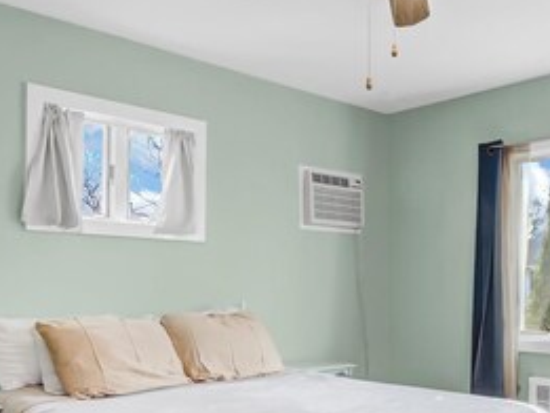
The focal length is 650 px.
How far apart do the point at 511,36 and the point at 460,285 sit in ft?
5.61

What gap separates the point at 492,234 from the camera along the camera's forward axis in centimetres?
406

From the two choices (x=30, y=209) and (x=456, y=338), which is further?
(x=456, y=338)

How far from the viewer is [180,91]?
13.3ft

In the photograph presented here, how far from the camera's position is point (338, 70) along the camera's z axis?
4.18 meters

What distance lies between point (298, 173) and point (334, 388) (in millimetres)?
1893

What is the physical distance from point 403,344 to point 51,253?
2.53 metres

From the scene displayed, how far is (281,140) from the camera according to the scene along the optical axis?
14.7ft

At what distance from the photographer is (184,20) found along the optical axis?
3563 mm

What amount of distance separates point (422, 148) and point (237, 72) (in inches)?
57.0

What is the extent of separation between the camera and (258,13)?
3421 millimetres

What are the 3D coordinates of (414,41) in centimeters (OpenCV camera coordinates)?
(77, -89, 363)

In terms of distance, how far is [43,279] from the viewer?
3.45 metres

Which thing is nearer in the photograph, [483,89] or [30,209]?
[30,209]

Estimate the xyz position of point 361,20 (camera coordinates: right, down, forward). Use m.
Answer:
(0.45, -0.92, 3.41)

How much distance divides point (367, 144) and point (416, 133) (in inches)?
14.6

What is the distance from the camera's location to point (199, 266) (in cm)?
398

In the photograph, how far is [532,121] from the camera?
4.08 meters

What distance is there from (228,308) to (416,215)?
162cm

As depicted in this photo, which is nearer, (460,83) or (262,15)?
(262,15)

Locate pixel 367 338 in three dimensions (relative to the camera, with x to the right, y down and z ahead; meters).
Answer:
(0.70, 0.98, 4.75)
